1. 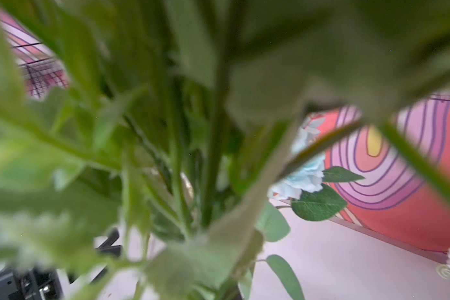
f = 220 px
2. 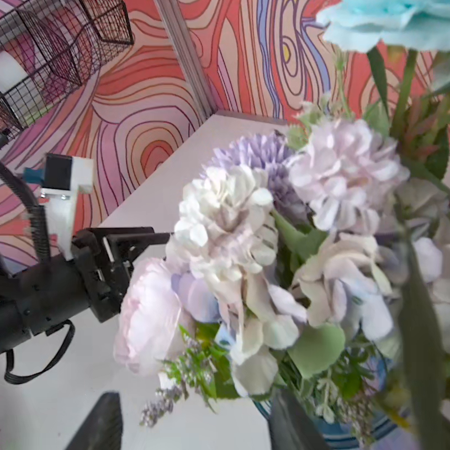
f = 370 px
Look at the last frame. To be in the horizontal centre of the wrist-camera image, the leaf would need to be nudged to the left.
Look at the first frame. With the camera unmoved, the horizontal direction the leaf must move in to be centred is left.
